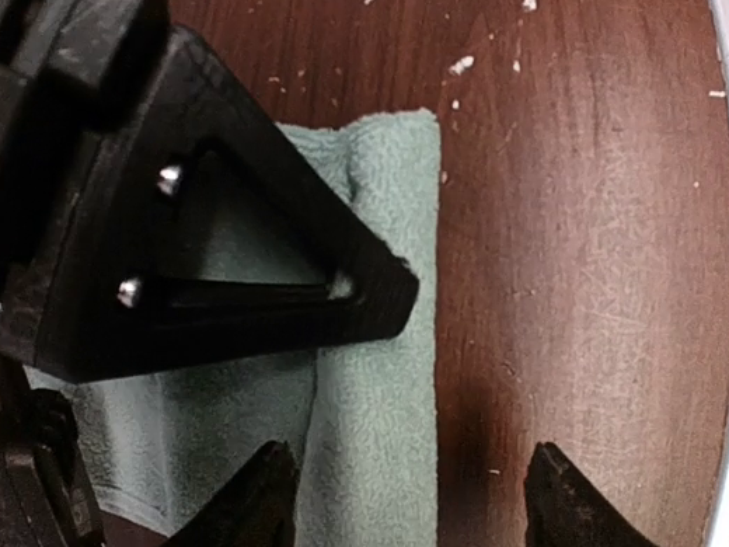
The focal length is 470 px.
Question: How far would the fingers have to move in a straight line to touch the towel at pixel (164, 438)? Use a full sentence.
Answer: The Euclidean distance from the gripper fingertips to the towel is 8.0 cm.

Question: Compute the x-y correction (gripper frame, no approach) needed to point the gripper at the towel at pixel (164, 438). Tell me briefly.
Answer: Move 7.4 cm left and 2.3 cm down.

